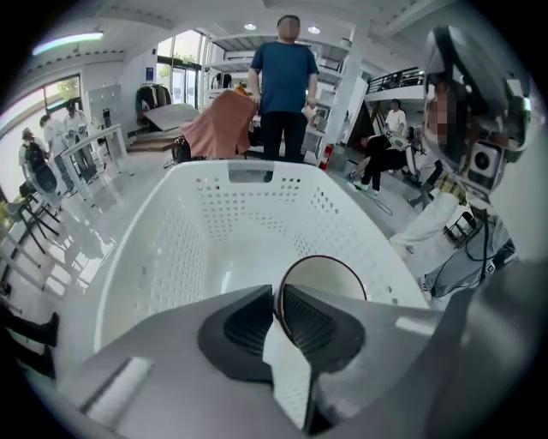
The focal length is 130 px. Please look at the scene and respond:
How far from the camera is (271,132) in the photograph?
1.102 metres

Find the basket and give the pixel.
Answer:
(129,258)

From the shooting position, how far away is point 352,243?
17.0cm

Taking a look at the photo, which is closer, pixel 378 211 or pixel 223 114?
pixel 223 114

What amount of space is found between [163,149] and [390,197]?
4.368 meters

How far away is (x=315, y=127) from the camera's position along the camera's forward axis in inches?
60.33

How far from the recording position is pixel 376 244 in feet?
0.432

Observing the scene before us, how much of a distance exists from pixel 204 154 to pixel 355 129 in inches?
151.99

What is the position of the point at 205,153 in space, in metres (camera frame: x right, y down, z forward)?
(-0.695, -0.660, 1.090)

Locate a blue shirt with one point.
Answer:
(287, 78)

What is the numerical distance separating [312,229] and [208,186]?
219 mm

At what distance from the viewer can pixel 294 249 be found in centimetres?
34.3

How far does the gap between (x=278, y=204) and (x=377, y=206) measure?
1935mm

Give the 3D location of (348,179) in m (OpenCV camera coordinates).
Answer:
(1.247, -0.707, 2.020)

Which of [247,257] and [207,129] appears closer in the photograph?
[247,257]

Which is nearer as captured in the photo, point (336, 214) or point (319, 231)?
point (336, 214)

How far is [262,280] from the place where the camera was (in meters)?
0.285

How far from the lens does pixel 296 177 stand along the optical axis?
0.243 metres

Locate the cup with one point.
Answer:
[334,277]

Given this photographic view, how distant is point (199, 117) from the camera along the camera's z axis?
0.786 m
